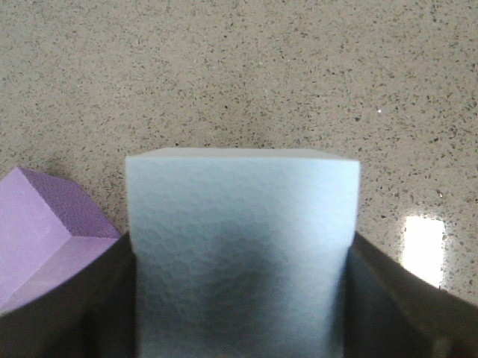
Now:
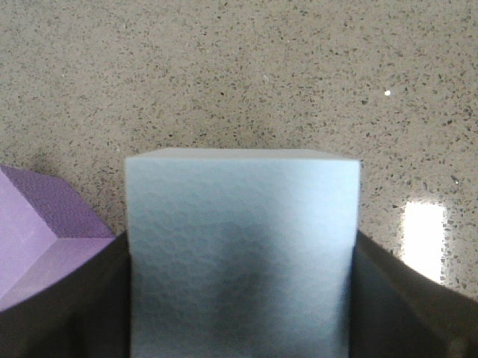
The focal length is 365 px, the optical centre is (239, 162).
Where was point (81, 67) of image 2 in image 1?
[95, 78]
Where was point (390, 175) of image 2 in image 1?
[380, 187]
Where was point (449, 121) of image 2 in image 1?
[436, 139]
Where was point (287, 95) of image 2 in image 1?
[287, 110]
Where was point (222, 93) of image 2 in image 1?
[226, 106]
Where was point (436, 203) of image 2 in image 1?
[421, 214]
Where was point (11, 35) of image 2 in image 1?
[31, 46]
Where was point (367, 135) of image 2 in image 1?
[359, 149]
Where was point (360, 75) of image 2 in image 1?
[354, 94]
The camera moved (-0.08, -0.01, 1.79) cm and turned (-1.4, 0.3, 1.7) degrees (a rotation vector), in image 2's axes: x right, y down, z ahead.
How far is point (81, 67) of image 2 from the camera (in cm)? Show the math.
Match in image 1: (95, 78)
Lens distortion: small
Corrected for the turn = (95, 78) rotated by (1.4, -0.3, -1.7) degrees = (89, 73)
Shift in x = 89 - 81 = 8 px, too small to triangulate
Estimated depth ~ 27.9 cm
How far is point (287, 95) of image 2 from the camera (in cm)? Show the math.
Match in image 1: (287, 110)
Lens distortion: small
Corrected for the turn = (287, 110) rotated by (1.4, -0.3, -1.7) degrees = (284, 100)
Shift in y = 100 - 95 = 5 px, too small to triangulate
Estimated depth ~ 24.5 cm
